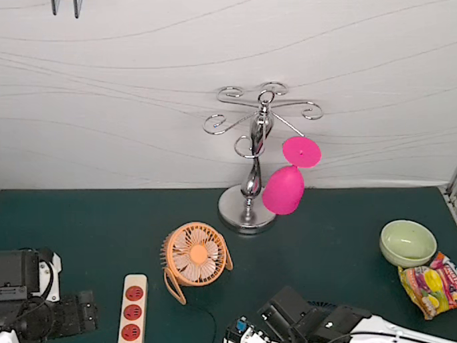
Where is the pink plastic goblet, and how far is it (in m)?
(283, 193), 1.017 m
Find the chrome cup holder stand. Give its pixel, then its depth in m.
(244, 209), 1.189 m
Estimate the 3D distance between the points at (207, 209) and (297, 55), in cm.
40.3
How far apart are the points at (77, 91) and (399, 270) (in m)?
0.792
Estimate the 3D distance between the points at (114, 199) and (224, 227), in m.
0.287
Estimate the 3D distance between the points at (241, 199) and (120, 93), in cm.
36.6
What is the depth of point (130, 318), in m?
0.978
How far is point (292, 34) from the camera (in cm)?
96.2
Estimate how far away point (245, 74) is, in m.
1.046
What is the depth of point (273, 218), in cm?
117.1
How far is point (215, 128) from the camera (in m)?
0.967
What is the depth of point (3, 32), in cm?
96.3
